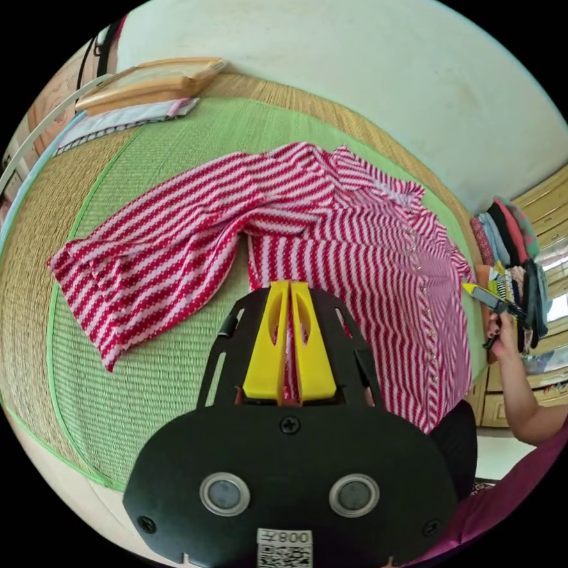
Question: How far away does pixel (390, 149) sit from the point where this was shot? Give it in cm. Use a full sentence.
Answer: The range from the camera to pixel (390, 149) is 56.7 centimeters.

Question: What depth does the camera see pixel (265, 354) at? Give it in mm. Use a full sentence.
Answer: The distance between the lens and pixel (265, 354) is 75 millimeters.

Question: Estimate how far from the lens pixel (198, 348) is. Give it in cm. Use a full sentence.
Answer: From the lens, pixel (198, 348) is about 19.6 centimeters away.

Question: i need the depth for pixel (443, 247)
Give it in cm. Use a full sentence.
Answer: The distance between the lens and pixel (443, 247) is 44.9 centimeters.

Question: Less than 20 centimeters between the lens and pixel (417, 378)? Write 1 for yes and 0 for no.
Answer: 0

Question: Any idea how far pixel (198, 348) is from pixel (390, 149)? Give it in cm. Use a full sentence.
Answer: As the crow flies, pixel (198, 348) to pixel (390, 149) is 94.9 centimeters.

